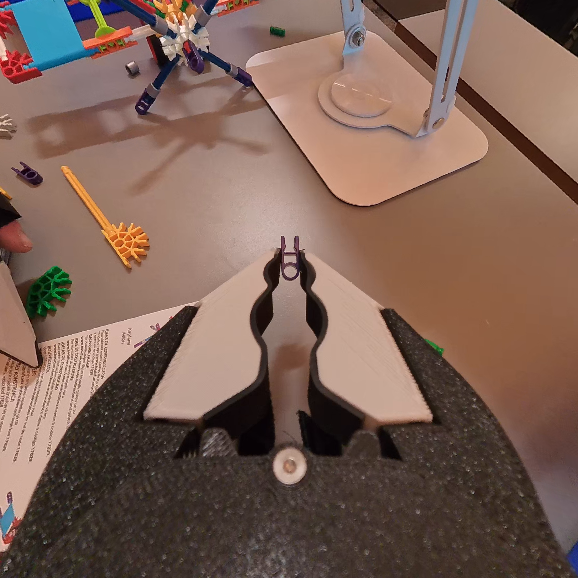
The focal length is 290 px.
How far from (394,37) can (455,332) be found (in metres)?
0.36

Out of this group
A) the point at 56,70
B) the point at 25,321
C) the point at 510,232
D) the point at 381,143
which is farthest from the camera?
the point at 56,70

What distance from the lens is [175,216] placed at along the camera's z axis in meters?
0.23

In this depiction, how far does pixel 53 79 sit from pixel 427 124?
0.37 metres

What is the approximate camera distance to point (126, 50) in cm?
30.8

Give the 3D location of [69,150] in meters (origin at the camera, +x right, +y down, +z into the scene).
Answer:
(-0.192, -0.122, 0.251)

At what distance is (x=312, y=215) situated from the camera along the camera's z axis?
0.23 m

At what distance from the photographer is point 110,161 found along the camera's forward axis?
248 millimetres

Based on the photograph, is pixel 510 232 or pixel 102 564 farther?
pixel 510 232

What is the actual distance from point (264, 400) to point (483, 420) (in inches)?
1.98

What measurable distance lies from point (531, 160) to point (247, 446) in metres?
0.34

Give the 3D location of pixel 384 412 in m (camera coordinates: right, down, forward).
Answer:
(0.022, 0.028, 0.065)

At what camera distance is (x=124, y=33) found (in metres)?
0.22

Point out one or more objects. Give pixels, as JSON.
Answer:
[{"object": "small purple clip", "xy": [290, 262]}]

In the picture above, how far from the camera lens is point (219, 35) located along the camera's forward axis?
32.4 centimetres

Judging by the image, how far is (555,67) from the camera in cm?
31.7

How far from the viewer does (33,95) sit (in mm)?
276

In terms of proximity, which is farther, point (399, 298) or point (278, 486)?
point (399, 298)
